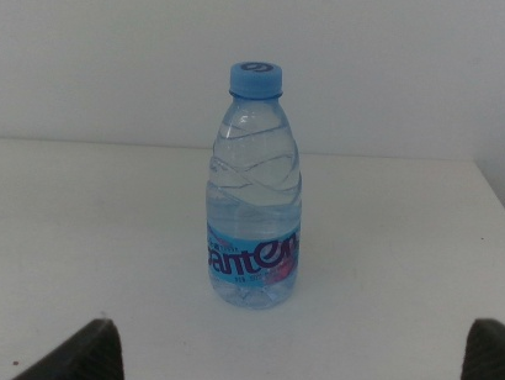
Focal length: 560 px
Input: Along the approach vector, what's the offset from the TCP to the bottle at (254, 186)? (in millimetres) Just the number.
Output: 227
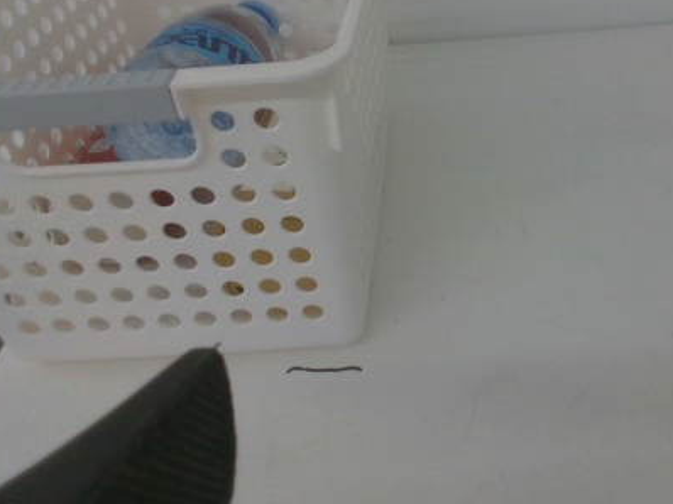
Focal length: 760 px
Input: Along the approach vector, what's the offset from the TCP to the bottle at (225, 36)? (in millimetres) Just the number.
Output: 272
